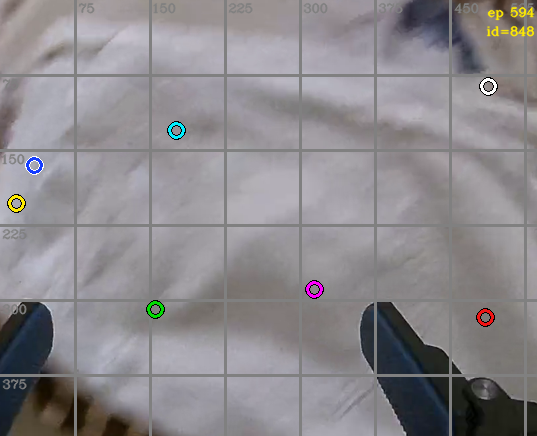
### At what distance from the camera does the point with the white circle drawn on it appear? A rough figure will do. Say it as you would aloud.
Nine inches

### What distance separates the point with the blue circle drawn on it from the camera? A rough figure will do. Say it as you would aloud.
Nine inches

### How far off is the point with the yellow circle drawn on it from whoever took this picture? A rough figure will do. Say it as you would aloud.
Nine inches

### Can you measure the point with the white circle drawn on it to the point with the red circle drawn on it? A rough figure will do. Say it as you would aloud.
Six inches

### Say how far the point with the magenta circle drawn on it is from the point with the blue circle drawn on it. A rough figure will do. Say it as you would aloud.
Seven inches

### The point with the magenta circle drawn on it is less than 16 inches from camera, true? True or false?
True

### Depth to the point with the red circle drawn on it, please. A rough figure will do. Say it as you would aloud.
Eight inches

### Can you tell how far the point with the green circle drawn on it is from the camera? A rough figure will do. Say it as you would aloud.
Eight inches

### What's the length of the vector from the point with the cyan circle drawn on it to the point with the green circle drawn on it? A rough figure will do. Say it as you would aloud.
Four inches

